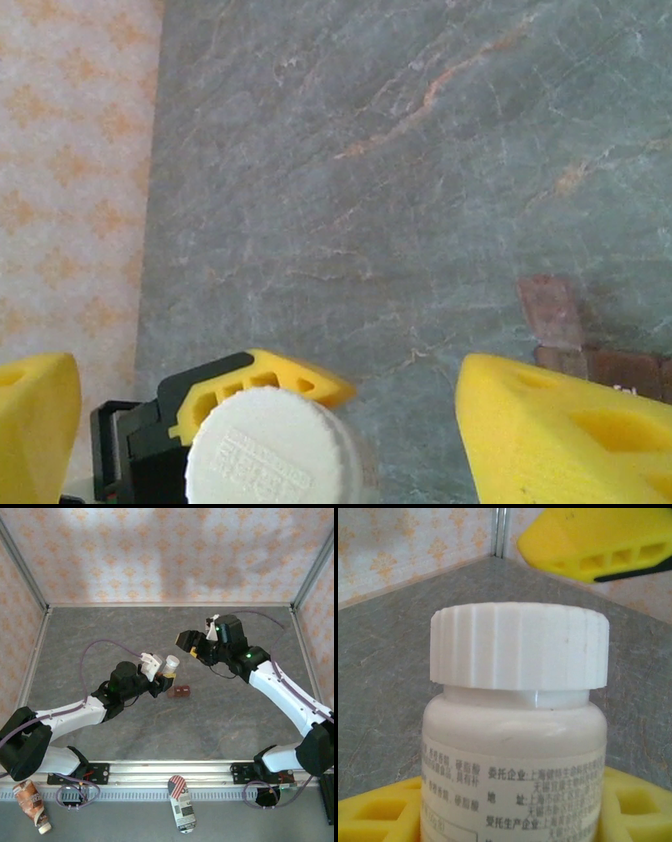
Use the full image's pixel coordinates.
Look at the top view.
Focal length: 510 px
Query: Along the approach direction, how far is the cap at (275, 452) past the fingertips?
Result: Approximately 1.7 centimetres.
